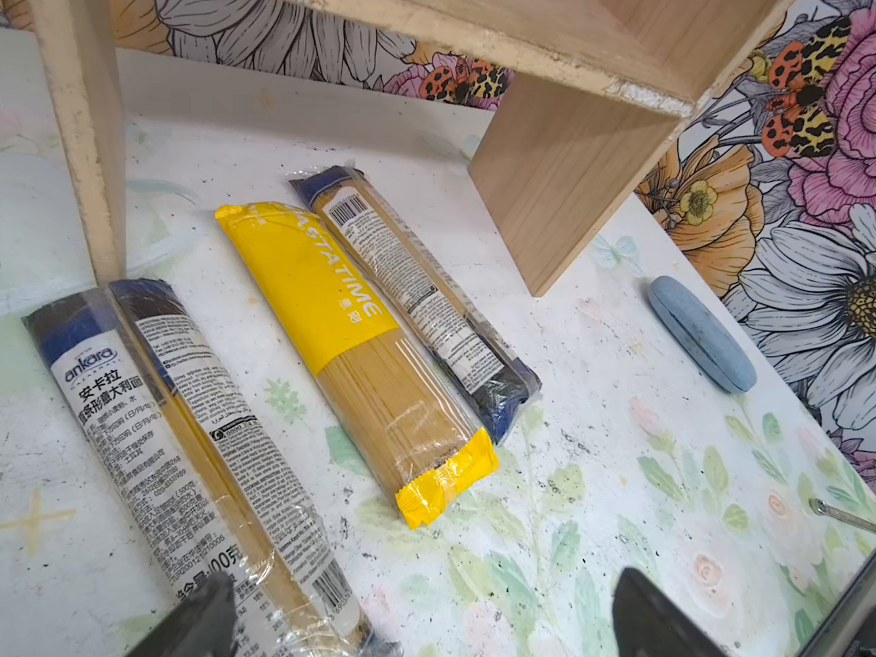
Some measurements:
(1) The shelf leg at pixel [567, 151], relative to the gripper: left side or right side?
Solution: Right.
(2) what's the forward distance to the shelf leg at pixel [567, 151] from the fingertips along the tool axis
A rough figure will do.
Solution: About 0.40 meters.
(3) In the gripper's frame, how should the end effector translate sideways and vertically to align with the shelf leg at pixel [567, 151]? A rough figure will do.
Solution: Right 0.14 meters, up 0.05 meters.
